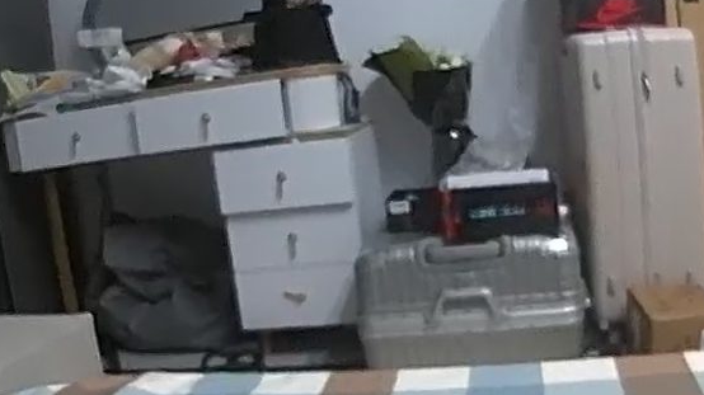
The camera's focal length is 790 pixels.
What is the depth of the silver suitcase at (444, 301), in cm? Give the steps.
True size ≈ 46.4 cm
Endpoints: (360, 309), (584, 288)
Apparent size = √((584 − 360)² + (309 − 288)²) = 225 px
Distance from the camera = focal length × true size / apparent size = 790 × 46.4 / 225 = 162.9 cm
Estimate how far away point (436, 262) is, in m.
1.587
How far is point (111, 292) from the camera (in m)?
2.098
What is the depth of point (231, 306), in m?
2.074
